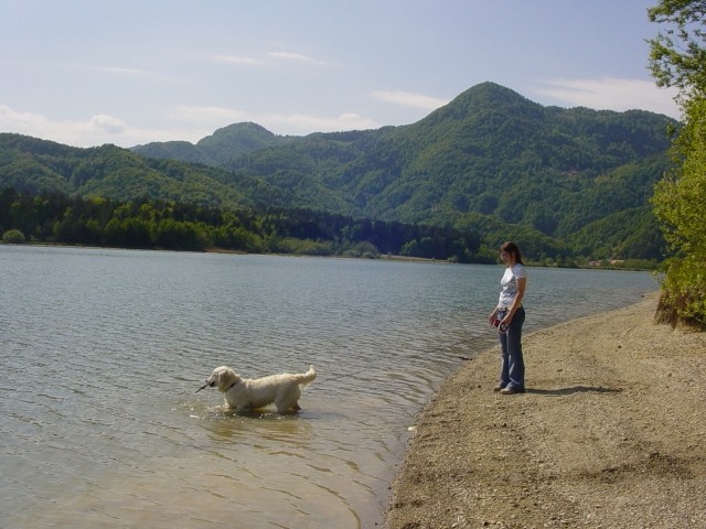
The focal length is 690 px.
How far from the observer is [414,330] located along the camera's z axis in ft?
102

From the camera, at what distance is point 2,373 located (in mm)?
16797

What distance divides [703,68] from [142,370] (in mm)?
16253

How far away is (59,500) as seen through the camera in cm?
845

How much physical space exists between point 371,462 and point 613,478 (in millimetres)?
3630

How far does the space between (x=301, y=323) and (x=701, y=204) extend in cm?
1873

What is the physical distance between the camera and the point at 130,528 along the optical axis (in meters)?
7.64

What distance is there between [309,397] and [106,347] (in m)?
9.24

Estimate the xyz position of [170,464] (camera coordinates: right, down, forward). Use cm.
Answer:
(-266, 292, 1011)

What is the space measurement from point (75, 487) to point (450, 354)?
1640 centimetres

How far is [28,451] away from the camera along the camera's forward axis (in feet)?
34.3

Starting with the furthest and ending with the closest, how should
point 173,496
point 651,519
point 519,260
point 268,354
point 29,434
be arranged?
point 268,354
point 519,260
point 29,434
point 173,496
point 651,519

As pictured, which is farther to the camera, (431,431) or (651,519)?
(431,431)

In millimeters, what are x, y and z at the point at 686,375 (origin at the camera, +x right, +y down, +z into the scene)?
(7112, 2363, 14797)

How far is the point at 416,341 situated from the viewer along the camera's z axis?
2716cm

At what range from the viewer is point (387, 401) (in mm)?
15492

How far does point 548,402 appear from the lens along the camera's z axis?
13188mm

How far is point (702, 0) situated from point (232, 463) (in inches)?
645

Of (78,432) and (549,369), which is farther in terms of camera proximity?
(549,369)

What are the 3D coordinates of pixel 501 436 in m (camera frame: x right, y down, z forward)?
(2.36, 2.74, 11.02)

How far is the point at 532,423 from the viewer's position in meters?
11.7

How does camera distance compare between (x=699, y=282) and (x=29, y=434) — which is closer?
(x=29, y=434)

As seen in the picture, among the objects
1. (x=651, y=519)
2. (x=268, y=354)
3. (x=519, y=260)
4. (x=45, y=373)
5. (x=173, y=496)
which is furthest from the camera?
(x=268, y=354)
